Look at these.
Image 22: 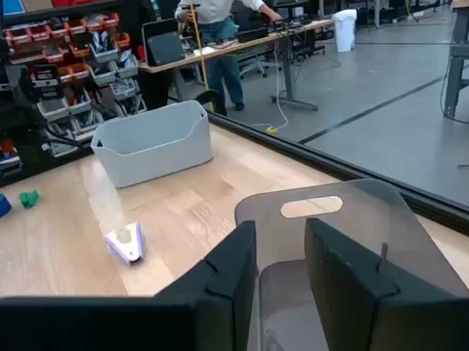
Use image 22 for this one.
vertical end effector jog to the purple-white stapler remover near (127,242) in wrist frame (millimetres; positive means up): -150
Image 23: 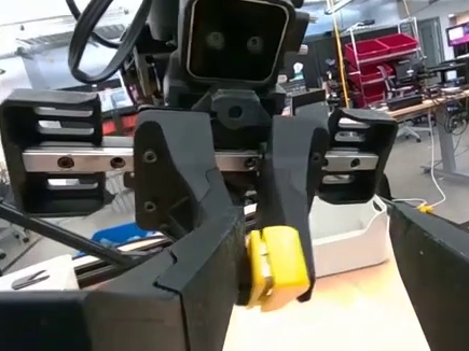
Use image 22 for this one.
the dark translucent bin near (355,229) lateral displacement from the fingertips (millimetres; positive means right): +78
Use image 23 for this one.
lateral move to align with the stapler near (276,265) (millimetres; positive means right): -13
